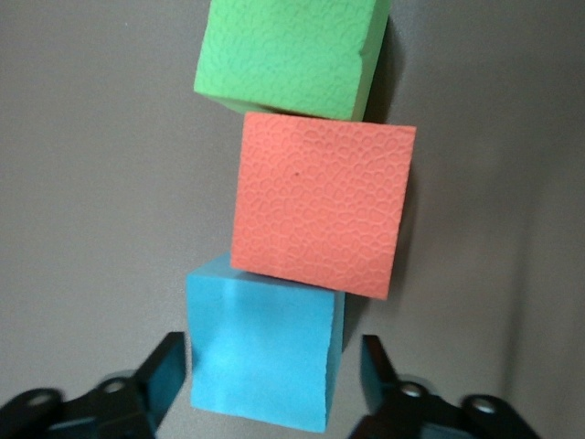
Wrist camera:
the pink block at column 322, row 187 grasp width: 0.06 m
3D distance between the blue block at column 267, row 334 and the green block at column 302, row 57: 0.10 m
